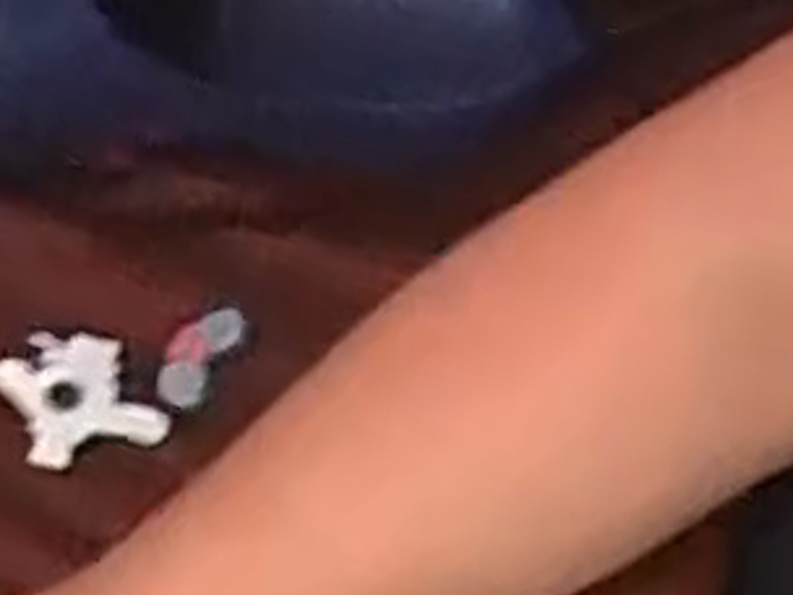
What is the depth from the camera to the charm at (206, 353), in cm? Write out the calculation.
Edges: (234, 306), (166, 408)
Physical span across the line of sight: about 4.0 cm
Span in the image = sqrt((234 - 166)^2 + (408 - 306)^2) = 123 px
Focal length: about 1750 px
Depth = focal length * physical span / span in the image = 1750 * 4.0 / 123 = 56.9 cm
